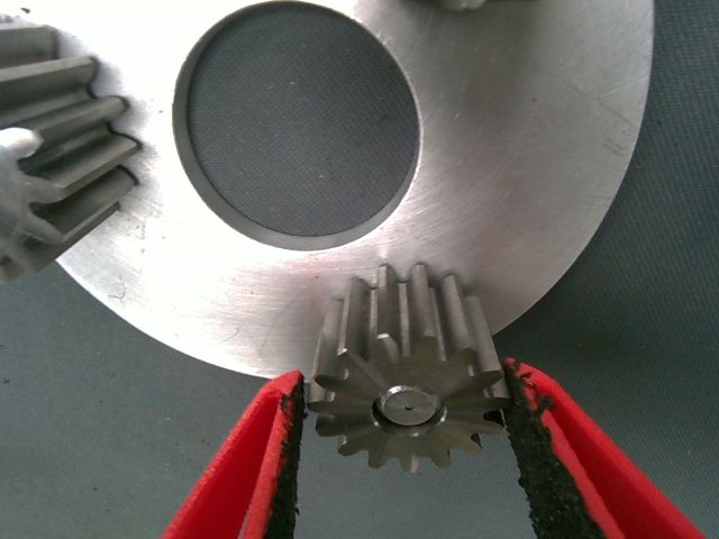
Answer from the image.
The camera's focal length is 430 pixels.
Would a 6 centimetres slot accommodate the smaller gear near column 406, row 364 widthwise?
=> yes
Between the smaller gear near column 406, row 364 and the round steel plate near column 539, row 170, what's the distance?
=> 4.9 centimetres
